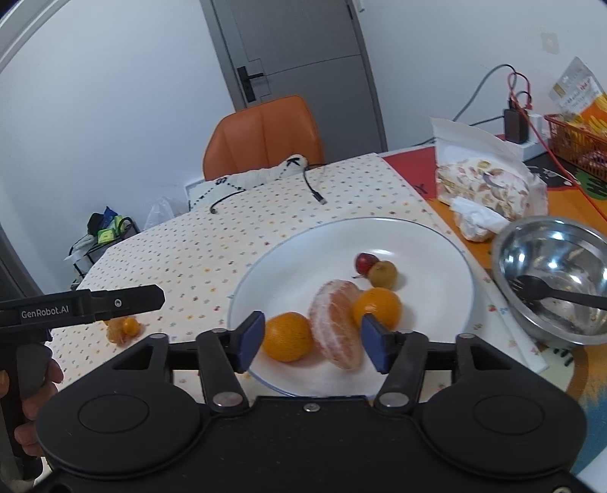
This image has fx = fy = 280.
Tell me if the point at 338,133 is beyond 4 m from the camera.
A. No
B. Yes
A
